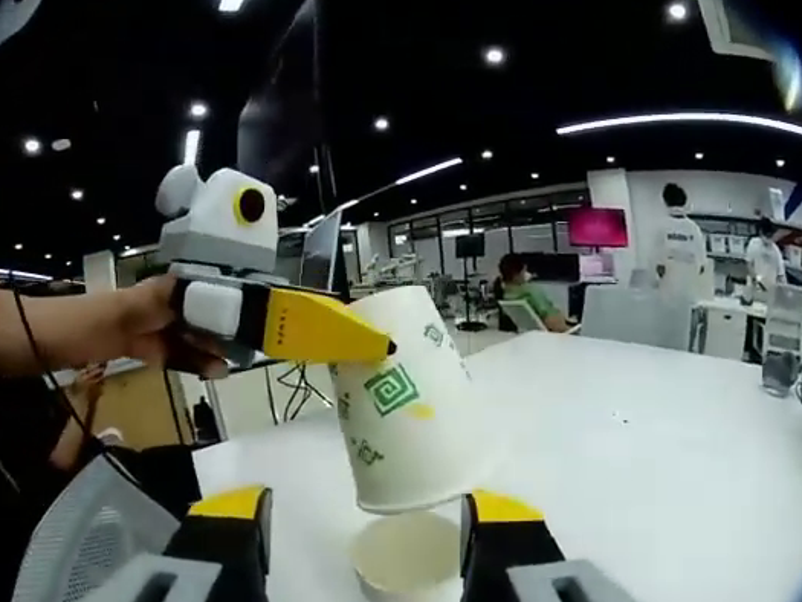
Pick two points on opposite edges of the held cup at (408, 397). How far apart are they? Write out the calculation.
Real span ≈ 5.6 cm
Edge pixels: (338, 410), (469, 387)
Span in pixels = sqrt((469 - 338)^2 + (410 - 387)^2) = 133 px
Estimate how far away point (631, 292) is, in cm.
84.5
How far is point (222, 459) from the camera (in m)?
0.490
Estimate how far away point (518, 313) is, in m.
1.984
